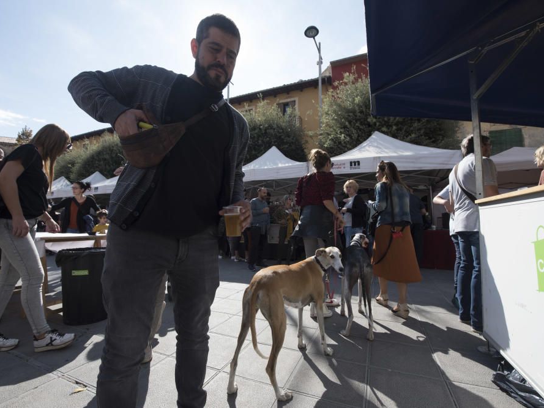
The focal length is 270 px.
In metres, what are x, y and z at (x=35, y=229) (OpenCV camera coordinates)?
(-2.35, 0.25, 2.66)

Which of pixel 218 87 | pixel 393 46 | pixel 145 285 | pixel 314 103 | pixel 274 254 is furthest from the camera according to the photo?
pixel 314 103

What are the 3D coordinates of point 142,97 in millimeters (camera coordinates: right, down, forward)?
(-576, -476, 1191)

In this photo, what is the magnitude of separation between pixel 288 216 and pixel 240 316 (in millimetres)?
3780

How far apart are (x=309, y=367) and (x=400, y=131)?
10.5 metres

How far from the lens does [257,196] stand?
7471 mm

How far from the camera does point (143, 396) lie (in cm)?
180

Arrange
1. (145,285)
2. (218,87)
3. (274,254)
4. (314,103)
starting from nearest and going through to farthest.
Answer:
(145,285), (218,87), (274,254), (314,103)

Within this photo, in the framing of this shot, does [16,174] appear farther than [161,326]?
No

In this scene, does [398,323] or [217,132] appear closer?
[217,132]

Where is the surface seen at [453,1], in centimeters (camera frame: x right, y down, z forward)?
(149, -167, 216)

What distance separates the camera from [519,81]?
321 cm

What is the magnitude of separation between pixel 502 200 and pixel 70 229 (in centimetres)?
712

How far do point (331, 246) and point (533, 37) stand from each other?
2.93m

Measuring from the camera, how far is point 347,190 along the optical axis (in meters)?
5.46

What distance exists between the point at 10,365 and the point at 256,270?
4.27 metres

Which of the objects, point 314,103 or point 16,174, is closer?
point 16,174

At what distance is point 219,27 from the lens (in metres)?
1.25

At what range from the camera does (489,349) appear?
2.32 m

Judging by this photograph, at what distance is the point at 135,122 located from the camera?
3.28 feet

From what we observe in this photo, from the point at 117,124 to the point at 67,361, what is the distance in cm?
240

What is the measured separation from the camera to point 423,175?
812cm

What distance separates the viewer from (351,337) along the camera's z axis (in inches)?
107
